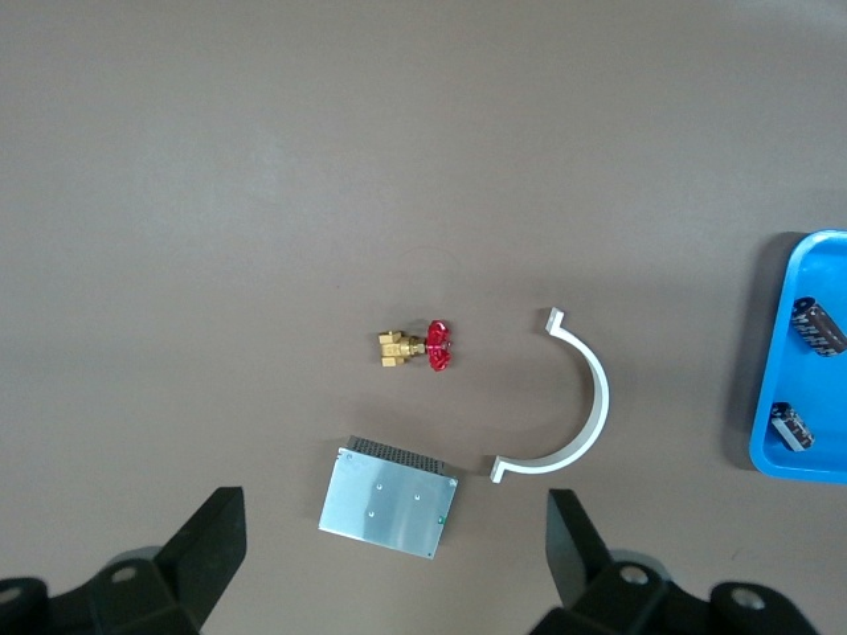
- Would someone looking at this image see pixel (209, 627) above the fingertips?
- no
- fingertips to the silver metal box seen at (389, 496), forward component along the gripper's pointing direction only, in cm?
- about 36.7 centimetres
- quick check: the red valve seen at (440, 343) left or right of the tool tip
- right
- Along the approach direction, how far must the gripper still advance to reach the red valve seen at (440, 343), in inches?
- about 13.9 inches
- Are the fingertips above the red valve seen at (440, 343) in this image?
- no
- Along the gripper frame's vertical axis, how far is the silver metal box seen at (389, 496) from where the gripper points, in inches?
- 6.1 inches down
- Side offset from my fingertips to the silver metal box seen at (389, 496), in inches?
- 1.2 inches left
